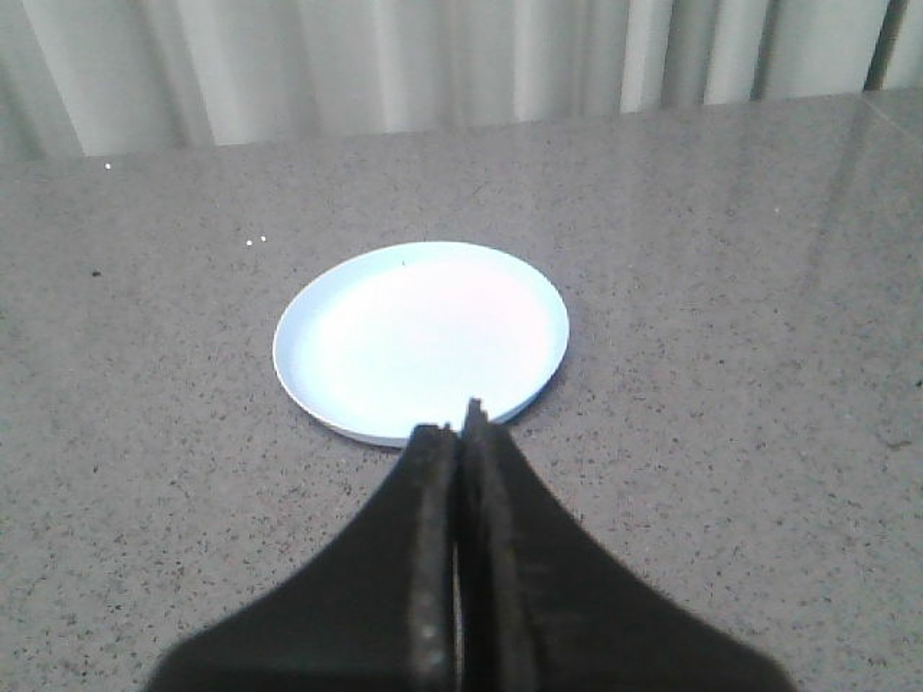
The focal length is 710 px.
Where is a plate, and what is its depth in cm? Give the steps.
Location: (411, 330)
Opposite edges: (276, 374), (564, 305)
Size in pixels = sqrt((564 - 276)^2 + (374 - 305)^2) = 296 px
Actual size ≈ 18.4 cm
Depth = focal length * actual size / size in pixels = 710 * 18.4 / 296 = 44.1 cm
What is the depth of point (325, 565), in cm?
7.5
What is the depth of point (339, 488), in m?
0.379
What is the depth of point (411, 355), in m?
0.454
